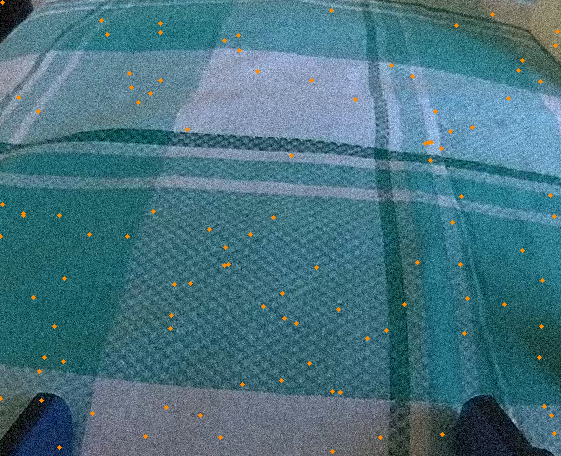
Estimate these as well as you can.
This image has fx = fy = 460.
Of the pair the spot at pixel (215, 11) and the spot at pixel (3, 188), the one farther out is the spot at pixel (215, 11).
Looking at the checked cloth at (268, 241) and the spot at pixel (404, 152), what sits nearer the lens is the checked cloth at (268, 241).
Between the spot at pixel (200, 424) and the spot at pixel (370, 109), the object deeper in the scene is the spot at pixel (370, 109).
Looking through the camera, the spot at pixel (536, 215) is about 6.2 inches away.
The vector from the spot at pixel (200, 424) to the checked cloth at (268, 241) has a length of 2.4 inches.
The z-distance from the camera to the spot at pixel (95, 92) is 7.8 inches.
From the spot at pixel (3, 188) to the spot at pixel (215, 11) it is 6.7 inches.
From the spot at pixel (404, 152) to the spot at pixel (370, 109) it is 1.1 inches.
